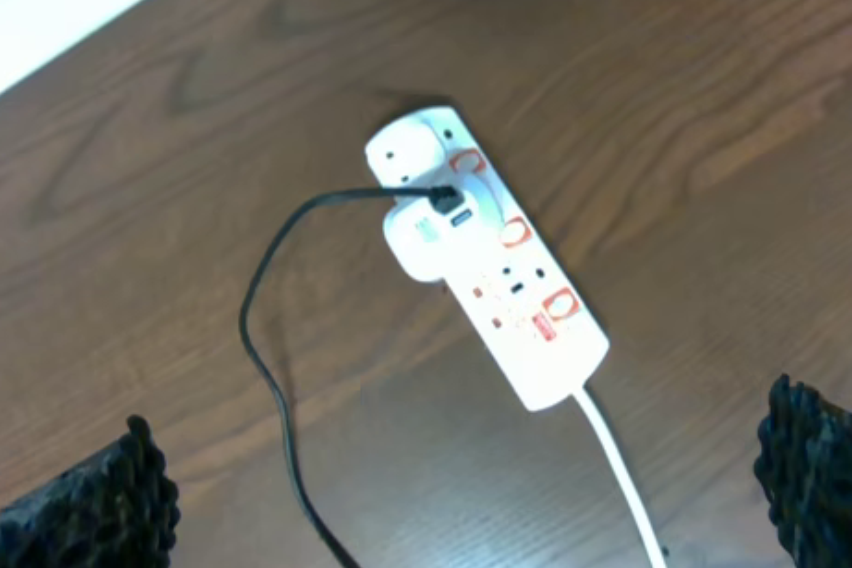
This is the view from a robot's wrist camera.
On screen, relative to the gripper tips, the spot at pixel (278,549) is lower.
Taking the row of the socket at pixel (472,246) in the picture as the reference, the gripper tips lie below it.
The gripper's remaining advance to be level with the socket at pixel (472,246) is 0.25 meters.
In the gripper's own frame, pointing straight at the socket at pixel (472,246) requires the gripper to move down.
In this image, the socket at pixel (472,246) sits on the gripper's right.
